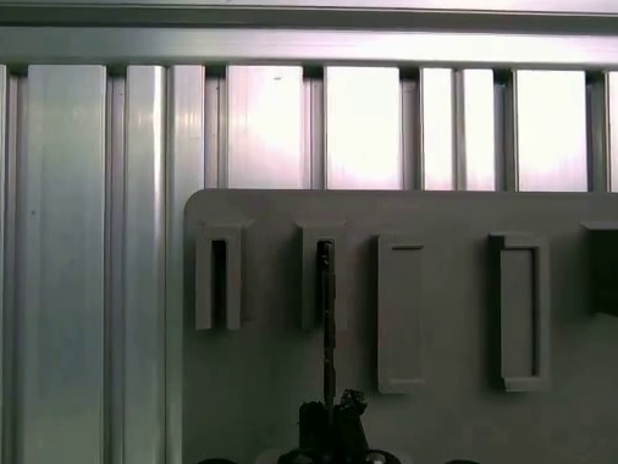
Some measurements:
Query: What's the distance from my viewpoint to point (519,145)?
Result: I'd say 20.0 centimetres.
Query: Check: point (216,61) nearer than 30 centimetres to camera? Yes or no?
Result: yes
Query: Estimate how far point (216,61) lies from point (550,265) in the physical scene.
Result: Roughly 15.6 centimetres.
Query: So how far away from us is point (550,265) in this picture?
Result: About 19.5 centimetres from the camera.
Query: Guess how far point (567,264) is from the lens.
Result: Depth: 19.5 centimetres.
Query: How far apart, point to point, are point (241,61) and point (500,431)?
Result: I get 17.9 centimetres.
